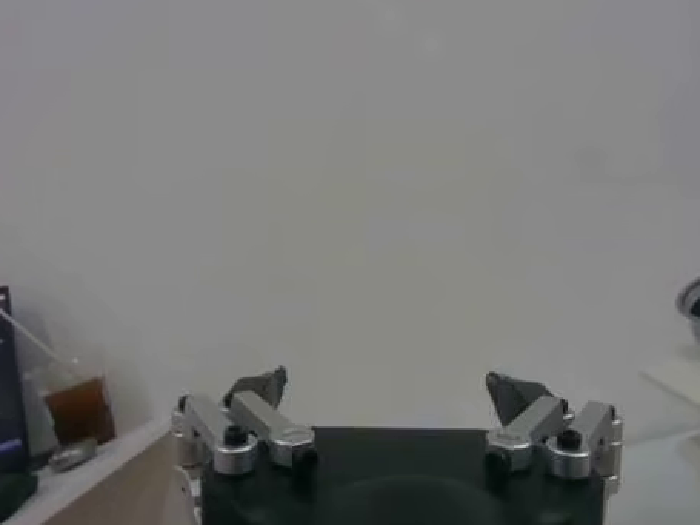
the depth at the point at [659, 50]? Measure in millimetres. Approximately 581 millimetres
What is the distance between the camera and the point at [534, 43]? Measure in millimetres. Approximately 606 millimetres
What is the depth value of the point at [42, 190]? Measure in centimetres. Approximately 71.7 centimetres
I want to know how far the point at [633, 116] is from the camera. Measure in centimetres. Approximately 58.7 centimetres
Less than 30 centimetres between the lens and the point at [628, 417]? No
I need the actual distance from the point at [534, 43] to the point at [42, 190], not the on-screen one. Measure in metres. Approximately 0.682 metres
